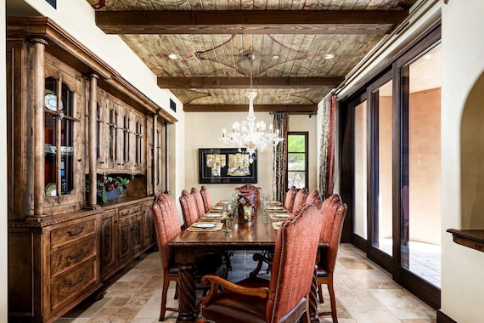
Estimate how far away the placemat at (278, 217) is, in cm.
316.4
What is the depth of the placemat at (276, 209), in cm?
387.6
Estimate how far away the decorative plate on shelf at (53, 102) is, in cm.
229.5
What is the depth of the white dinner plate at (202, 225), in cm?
267.4
